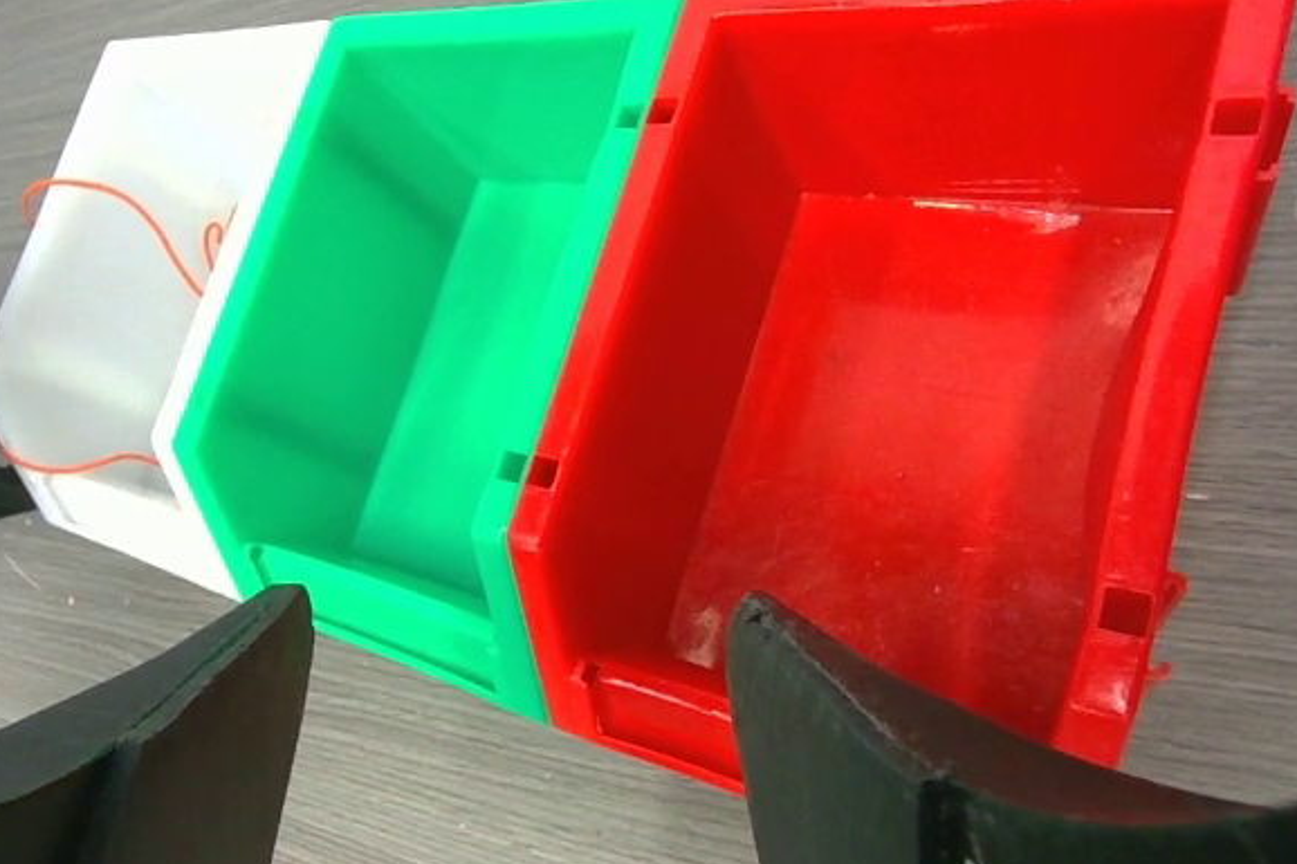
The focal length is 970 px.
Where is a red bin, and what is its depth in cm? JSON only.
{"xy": [950, 189], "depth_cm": 26.0}
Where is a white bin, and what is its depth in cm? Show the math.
Position in the image: (182, 124)
Edges: (96, 542), (177, 37)
Apparent span = sqrt((177 - 96)**2 + (542 - 37)**2) = 511 px
Actual span ~ 18.6 cm
Depth = focal length * actual span / apparent span = 970 * 18.6 / 511 = 35.3 cm
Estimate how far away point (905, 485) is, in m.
0.25
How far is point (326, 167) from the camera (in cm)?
29.4
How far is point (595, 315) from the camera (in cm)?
21.9
